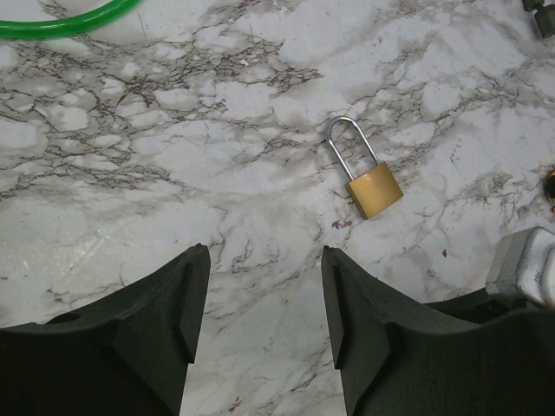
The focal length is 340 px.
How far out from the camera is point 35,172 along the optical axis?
10.92 inches

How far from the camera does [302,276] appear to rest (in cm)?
34.5

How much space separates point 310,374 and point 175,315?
0.896 feet

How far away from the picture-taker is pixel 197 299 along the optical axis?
0.128 meters

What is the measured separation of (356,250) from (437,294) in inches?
4.75

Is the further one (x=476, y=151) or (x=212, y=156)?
(x=476, y=151)

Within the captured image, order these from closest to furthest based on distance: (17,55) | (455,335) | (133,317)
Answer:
(455,335), (133,317), (17,55)

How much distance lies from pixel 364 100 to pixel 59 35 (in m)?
0.314

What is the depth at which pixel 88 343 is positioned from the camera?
0.186 feet

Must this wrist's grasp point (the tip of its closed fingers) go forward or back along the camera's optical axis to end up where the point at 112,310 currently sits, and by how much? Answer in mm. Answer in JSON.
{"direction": "back", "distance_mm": 72}

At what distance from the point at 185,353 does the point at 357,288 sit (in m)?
0.062

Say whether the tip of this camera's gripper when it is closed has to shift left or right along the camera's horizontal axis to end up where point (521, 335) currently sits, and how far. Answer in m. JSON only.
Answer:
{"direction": "right", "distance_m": 0.030}

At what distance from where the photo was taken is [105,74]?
30.6 centimetres

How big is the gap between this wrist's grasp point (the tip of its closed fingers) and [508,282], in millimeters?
124

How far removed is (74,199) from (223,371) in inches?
7.82

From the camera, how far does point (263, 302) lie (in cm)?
32.8

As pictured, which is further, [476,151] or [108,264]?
[476,151]

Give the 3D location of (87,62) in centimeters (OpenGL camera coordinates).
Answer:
(-17.4, 13.4, -30.2)

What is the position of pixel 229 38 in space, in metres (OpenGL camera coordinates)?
(-0.053, 0.182, -0.353)

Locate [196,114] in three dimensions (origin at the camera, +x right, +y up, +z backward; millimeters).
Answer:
(-82, 95, -330)

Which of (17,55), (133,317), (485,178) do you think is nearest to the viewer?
(133,317)

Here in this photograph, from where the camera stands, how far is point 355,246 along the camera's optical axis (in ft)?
1.217

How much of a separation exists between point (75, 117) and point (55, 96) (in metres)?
0.024

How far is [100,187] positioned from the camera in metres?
0.292

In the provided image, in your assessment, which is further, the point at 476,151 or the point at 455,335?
the point at 476,151

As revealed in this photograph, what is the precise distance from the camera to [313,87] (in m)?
0.380

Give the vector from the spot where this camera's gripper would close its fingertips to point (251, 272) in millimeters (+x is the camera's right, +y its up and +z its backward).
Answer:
(-21, -39, -179)
